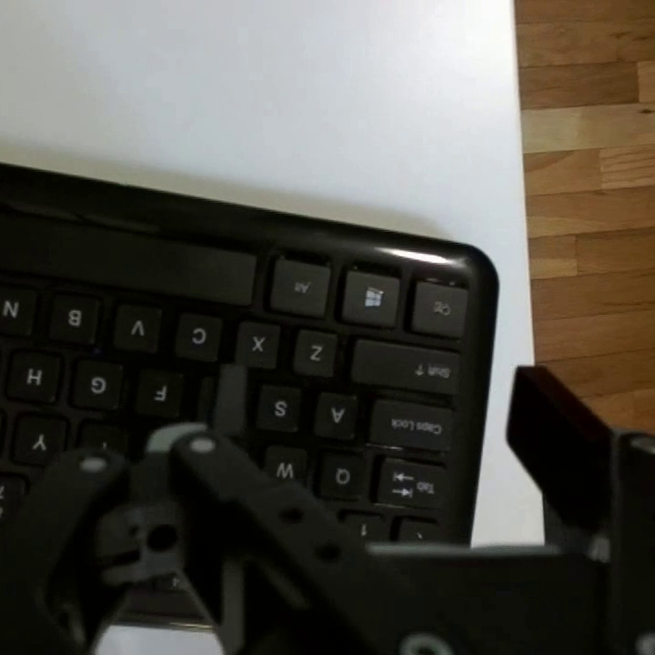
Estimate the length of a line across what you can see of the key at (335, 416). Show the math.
Real size ≈ 1.5 cm
Opposite edges: (333, 439), (338, 394)
Size in pixels = sqrt((338 - 333)^2 + (439 - 394)^2) = 45 px
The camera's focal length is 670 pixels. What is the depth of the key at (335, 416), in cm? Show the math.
Distance from the camera = focal length * real size / size in pixels = 670 * 1.5 / 45 = 22.3 cm
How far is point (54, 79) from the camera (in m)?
0.217
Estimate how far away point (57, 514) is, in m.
0.101
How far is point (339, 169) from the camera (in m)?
0.231
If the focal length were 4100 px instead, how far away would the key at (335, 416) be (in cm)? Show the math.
Distance from the camera = focal length * real size / size in pixels = 4100 * 1.5 / 45 = 136.7 cm
